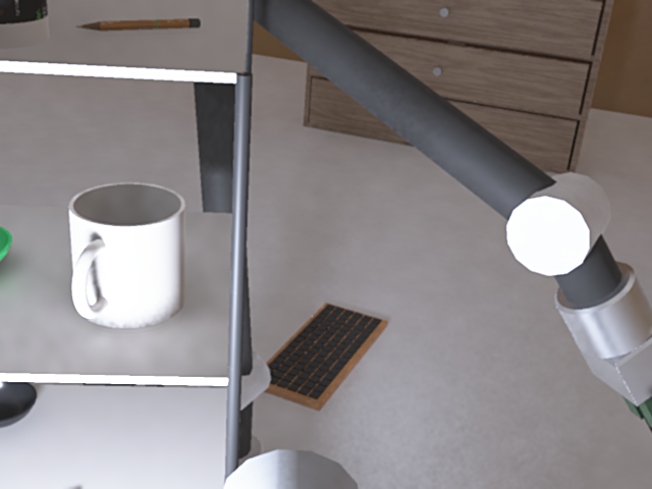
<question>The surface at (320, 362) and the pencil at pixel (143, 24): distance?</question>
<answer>0.89m.</answer>
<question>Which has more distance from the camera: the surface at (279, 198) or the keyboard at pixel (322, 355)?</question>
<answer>The surface at (279, 198).</answer>
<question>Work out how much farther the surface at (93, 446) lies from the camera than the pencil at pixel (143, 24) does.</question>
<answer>0.26m.</answer>
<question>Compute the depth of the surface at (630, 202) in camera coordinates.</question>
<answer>2.22m.</answer>
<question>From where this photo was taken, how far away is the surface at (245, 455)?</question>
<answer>1.13m.</answer>
